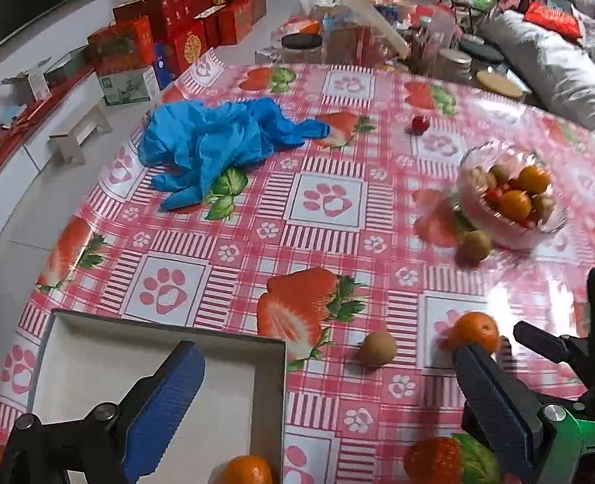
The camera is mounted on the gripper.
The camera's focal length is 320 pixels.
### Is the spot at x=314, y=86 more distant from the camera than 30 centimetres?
Yes.

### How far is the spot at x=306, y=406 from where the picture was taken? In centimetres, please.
The camera is 20.7 centimetres from the spot at x=306, y=406.

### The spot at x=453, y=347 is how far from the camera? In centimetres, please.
Close to 21.6 centimetres.

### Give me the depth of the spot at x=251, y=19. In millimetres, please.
Roughly 2042 millimetres.

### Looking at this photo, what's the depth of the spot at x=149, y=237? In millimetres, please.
The camera is 300 millimetres from the spot at x=149, y=237.

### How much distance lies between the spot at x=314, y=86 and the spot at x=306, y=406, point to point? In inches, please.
About 16.7 inches.

